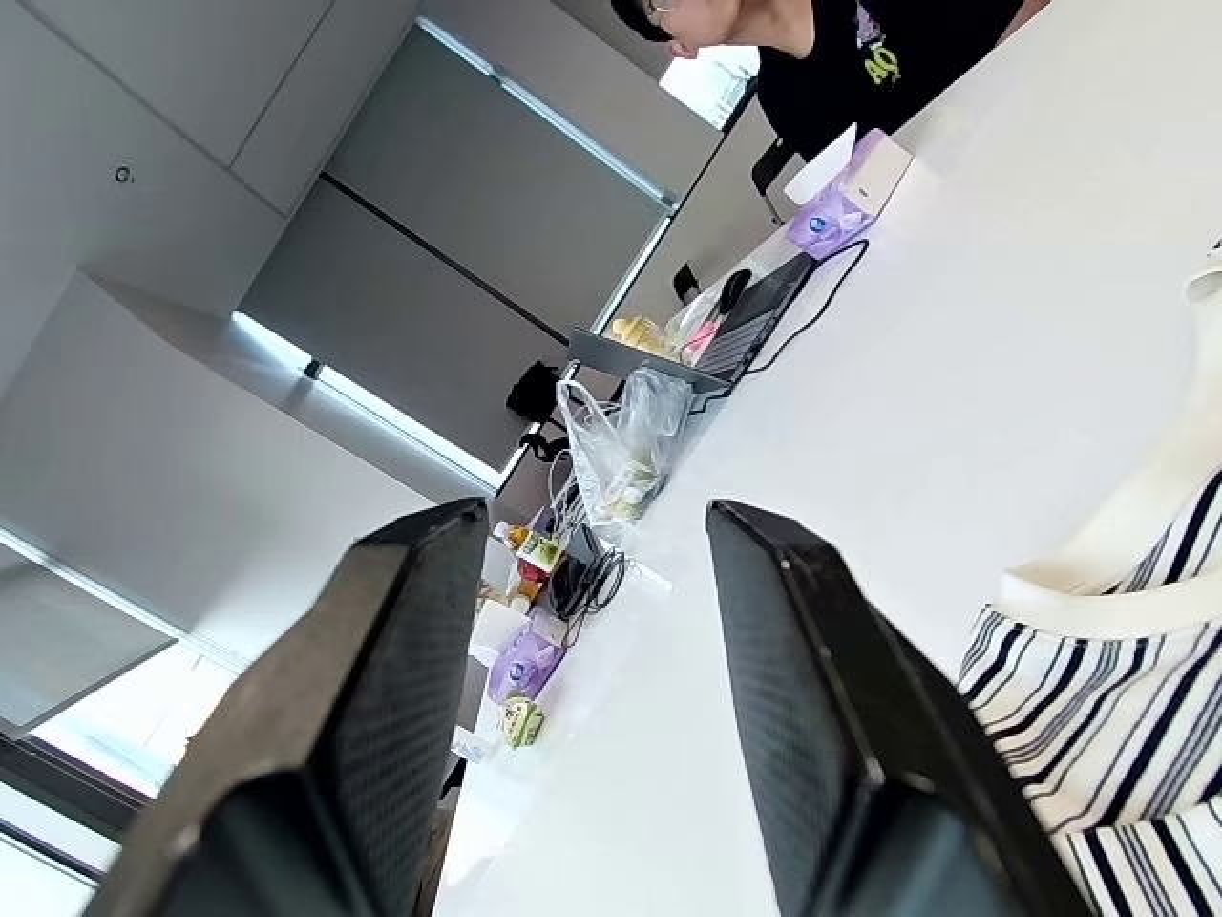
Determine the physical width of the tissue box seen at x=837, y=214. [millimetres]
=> Probably around 64 mm.
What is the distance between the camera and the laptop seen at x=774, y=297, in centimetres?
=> Close to 86.7 cm.
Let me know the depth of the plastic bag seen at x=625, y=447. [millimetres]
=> 838 mm.
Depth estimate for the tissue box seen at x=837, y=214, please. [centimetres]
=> 68.7 cm or so.
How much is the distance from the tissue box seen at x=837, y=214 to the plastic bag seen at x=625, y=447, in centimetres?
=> It's about 39.4 cm.
